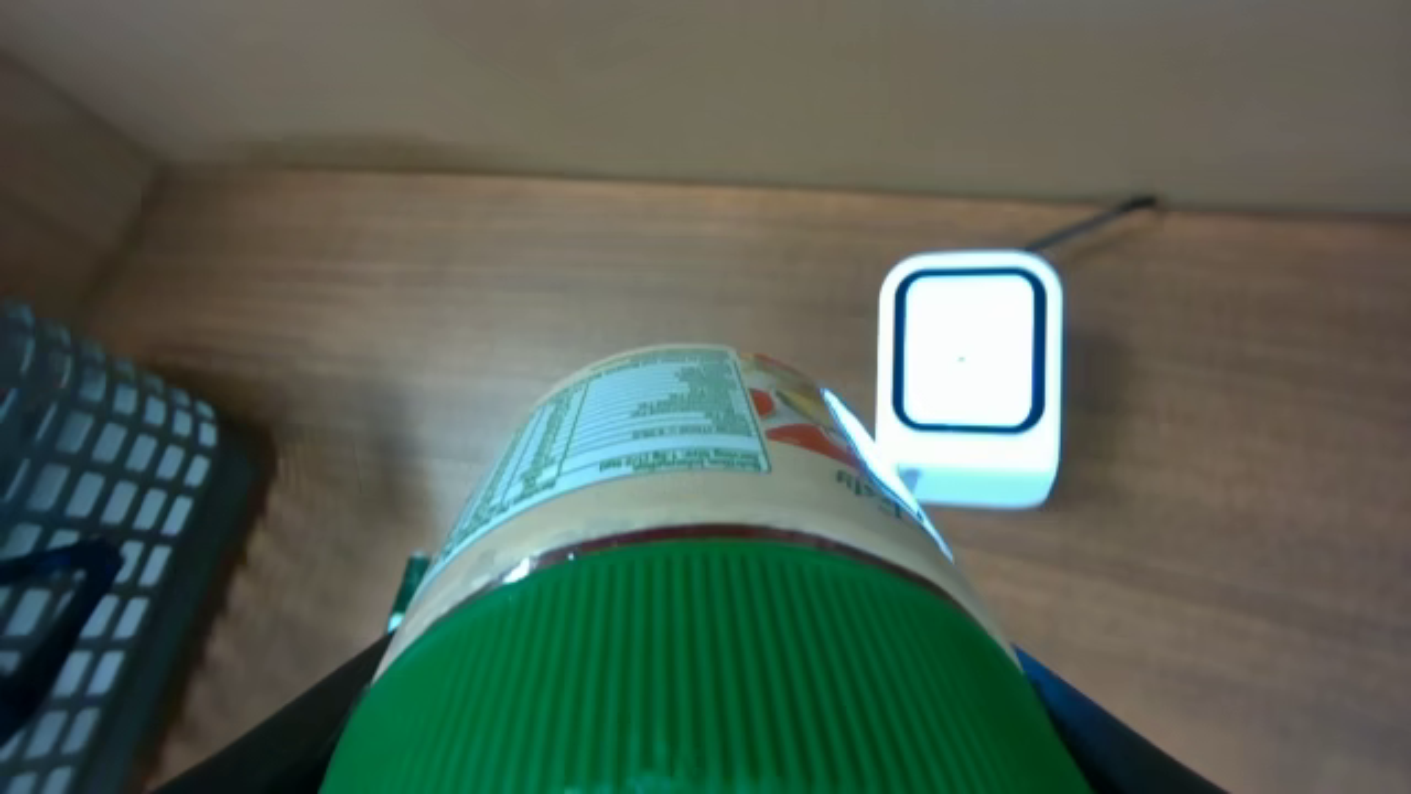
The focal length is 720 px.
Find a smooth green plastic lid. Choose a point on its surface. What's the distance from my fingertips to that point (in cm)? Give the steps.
Where the fingertips would meet: at (697, 657), depth ≈ 9.5 cm
Smooth green plastic lid: at (684, 664), depth ≈ 5.7 cm
Ahead = object depth - fingertip depth = 5.7 - 9.5 = -3.8 cm
Right of the fingertips ≈ -0.1 cm
Down from the fingertips ≈ -1.3 cm
Total distance = √(ahead² + right² + down²) = √((-3.8)² + (-0.1)² + (-1.3)²) = 4.0 cm
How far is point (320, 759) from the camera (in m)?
0.063
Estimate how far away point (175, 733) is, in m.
0.501
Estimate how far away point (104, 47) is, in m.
0.593
